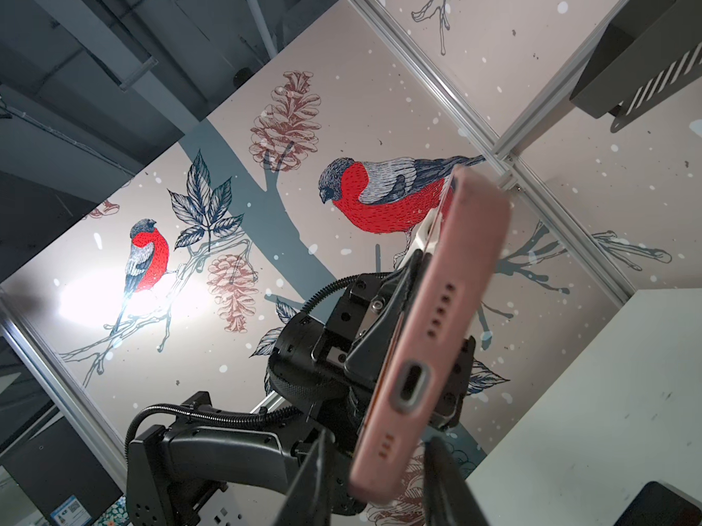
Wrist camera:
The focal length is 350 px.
The distance between the lens and pixel (689, 324) is 52 centimeters.
From where the picture was taken, the pink phone case at pixel (442, 298) is about 6 centimeters away.
From the camera's viewpoint, the farther of pixel (588, 395) and pixel (26, 170) is pixel (26, 170).
Measured from the camera, pixel (550, 167) is 71 centimeters away.
The estimated depth of pixel (627, 433) from the camera is 47 centimeters.
Out of pixel (596, 419) and pixel (217, 183), the one further from the camera is pixel (217, 183).
